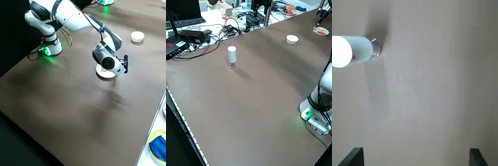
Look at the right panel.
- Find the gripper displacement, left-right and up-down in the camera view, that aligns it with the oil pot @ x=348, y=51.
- Move 14.3 cm left and 10.4 cm up.
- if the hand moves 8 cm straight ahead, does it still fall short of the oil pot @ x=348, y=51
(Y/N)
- Y
